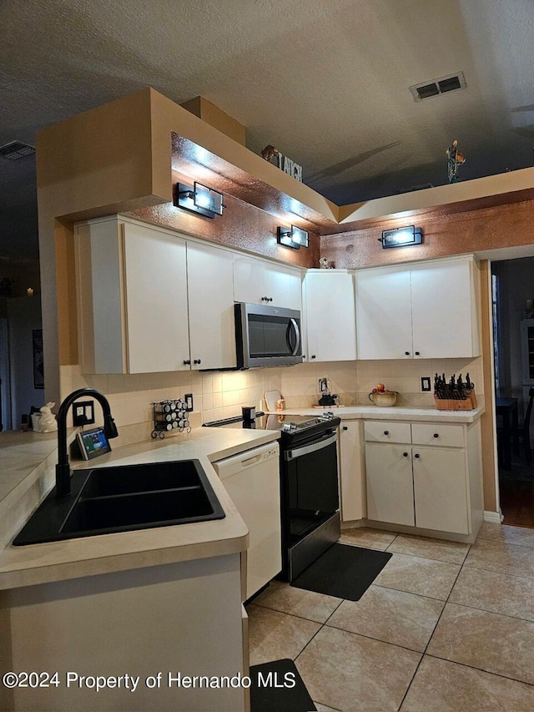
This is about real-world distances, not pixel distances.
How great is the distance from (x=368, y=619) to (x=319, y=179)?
322 centimetres

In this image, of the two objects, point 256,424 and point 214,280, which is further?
point 256,424

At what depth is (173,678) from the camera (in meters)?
1.26

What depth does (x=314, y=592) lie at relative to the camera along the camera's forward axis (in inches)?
110

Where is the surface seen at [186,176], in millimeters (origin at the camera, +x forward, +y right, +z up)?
(2760, -468, 1042)

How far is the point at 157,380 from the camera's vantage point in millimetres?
2936

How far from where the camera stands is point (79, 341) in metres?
2.47

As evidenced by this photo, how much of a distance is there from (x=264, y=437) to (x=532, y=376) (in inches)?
208

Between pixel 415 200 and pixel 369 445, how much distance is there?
1.90 metres

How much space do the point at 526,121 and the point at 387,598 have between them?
3.10 metres

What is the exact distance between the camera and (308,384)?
4.28 m

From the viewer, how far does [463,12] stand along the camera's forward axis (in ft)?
6.95

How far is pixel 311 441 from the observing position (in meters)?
3.16

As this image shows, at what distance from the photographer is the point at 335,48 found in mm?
2336

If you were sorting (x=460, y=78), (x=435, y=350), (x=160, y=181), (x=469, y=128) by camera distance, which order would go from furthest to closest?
1. (x=435, y=350)
2. (x=469, y=128)
3. (x=460, y=78)
4. (x=160, y=181)

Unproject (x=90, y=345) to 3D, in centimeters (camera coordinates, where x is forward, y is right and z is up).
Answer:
(244, -91, 5)

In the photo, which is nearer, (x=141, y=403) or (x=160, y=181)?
(x=160, y=181)

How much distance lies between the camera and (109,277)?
236 cm

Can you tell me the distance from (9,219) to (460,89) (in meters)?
4.20

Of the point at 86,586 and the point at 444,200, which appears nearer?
the point at 86,586

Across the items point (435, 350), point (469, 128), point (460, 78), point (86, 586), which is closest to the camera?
point (86, 586)

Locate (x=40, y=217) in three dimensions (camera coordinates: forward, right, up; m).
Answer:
(2.45, -1.17, 0.71)

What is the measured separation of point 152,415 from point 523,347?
222 inches
